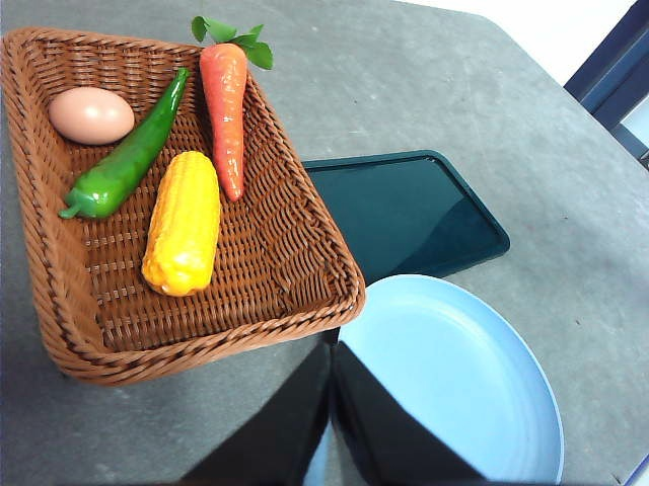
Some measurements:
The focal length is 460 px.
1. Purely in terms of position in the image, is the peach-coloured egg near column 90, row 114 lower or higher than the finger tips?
higher
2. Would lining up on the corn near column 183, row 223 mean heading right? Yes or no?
no
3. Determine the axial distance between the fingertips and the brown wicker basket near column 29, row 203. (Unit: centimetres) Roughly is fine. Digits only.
15
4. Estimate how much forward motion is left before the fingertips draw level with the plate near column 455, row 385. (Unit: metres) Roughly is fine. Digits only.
0.22
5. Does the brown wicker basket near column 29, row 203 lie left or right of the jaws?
left
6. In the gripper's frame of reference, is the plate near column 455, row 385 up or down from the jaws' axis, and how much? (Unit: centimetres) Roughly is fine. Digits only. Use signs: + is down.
18
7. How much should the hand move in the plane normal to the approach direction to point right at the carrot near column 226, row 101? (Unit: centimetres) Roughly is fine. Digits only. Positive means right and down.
[-9, -5]
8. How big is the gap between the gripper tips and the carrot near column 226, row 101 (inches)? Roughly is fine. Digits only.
13
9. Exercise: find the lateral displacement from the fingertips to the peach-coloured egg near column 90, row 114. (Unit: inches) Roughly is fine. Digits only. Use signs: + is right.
-7
